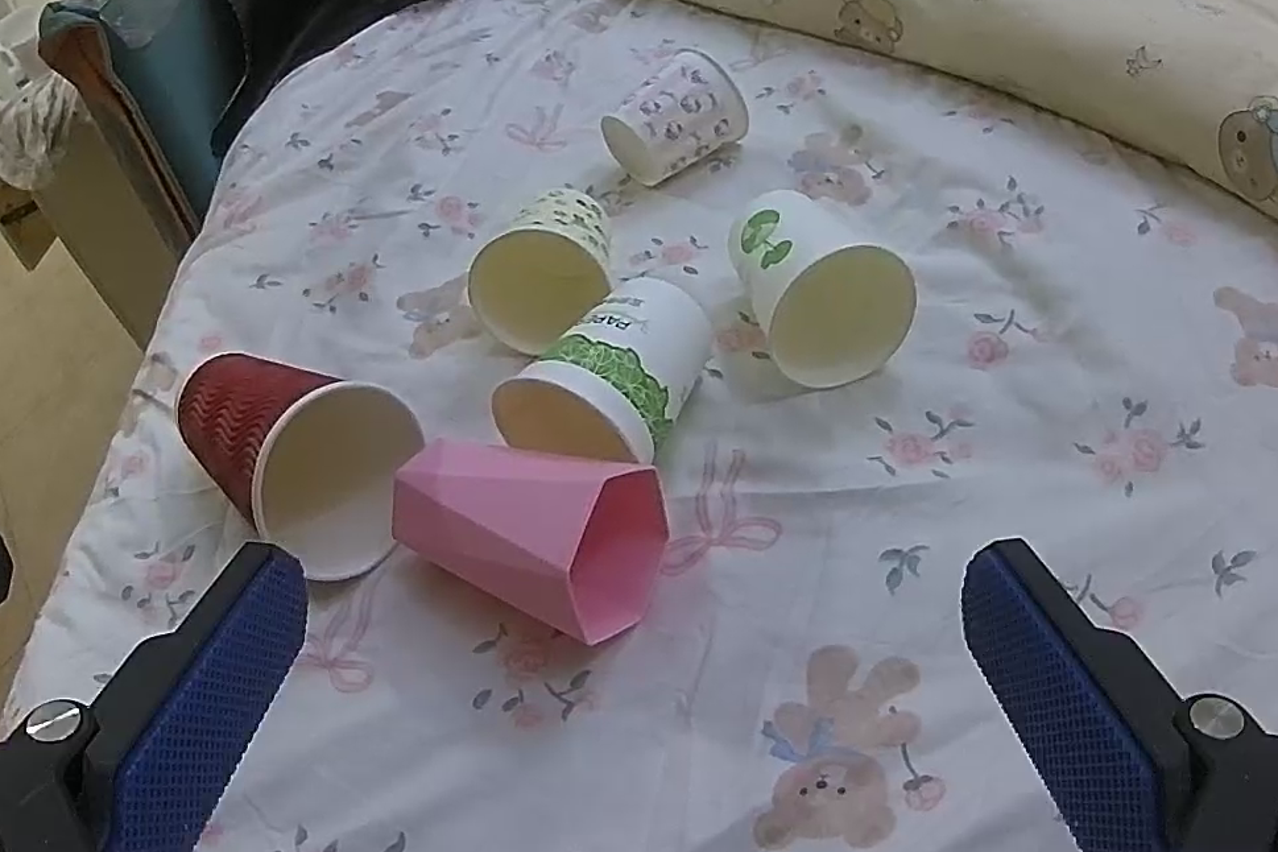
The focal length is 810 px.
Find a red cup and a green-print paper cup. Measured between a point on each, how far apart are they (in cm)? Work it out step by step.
Red cup: pixel (304, 451), depth ≈ 31.7 cm
Green-print paper cup: pixel (617, 379), depth ≈ 30.7 cm
Gap in the image plane ≈ 13.6 cm
Depth gap = 31.7 - 30.7 = 1.0 cm
Total distance = √(gap in the image plane² + depth gap²) = √(13.6² + 1.0²) = 13.6 cm
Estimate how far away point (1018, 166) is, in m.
0.41
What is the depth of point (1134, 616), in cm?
23.4
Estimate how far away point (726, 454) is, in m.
0.34
